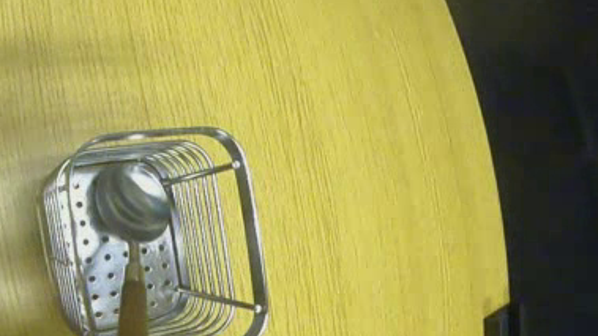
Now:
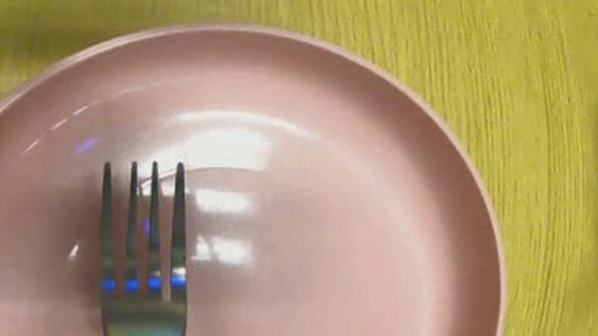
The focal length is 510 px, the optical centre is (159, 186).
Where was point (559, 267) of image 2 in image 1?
out of view
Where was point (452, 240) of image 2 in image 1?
out of view
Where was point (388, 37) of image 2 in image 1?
out of view
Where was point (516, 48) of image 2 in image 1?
out of view
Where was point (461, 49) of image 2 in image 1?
out of view
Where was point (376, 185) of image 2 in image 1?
out of view
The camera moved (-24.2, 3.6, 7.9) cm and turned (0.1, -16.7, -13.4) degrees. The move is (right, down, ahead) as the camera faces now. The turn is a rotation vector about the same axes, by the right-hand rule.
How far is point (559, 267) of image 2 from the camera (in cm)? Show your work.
In image 1: out of view, so can't triangulate
Depth by eye ~ 18.8 cm
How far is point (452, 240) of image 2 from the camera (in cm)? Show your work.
In image 1: out of view, so can't triangulate
Depth by eye ~ 16.3 cm
